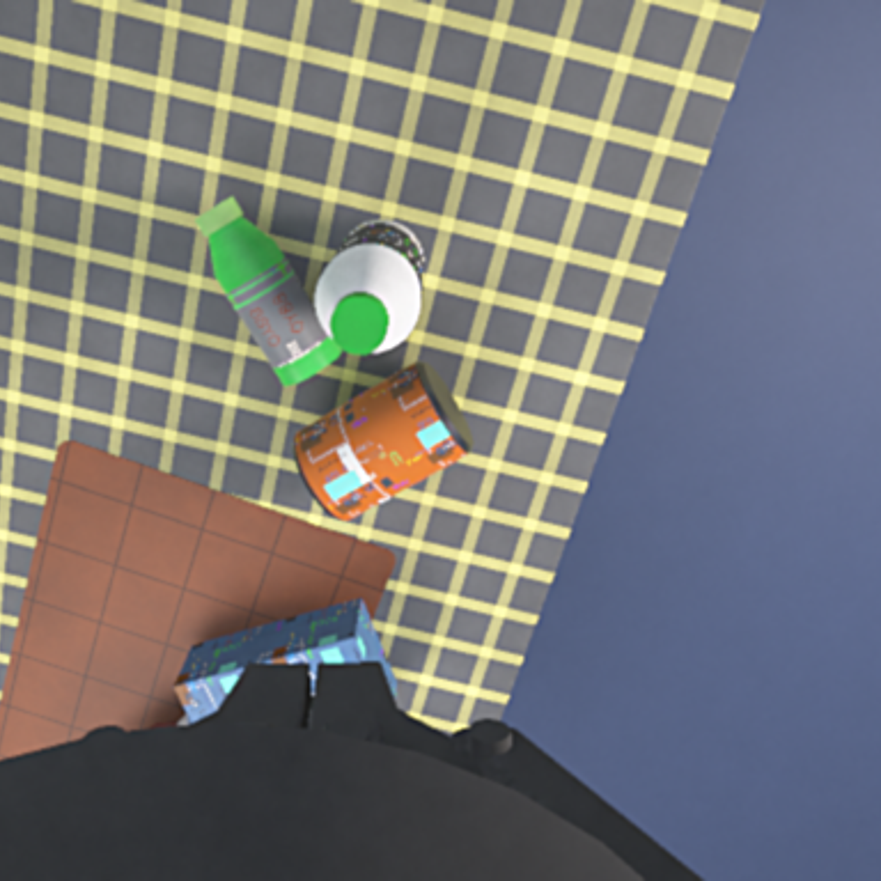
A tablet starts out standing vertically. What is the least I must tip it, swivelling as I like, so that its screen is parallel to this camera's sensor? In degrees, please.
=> 69
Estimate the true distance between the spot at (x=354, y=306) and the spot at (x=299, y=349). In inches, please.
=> 6
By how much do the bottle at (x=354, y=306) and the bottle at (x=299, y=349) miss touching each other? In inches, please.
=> 1
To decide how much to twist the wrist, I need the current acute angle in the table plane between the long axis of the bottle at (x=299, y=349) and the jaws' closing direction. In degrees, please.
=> 61
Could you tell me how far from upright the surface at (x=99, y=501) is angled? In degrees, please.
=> 90
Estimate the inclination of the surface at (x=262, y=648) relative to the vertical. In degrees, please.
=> 0
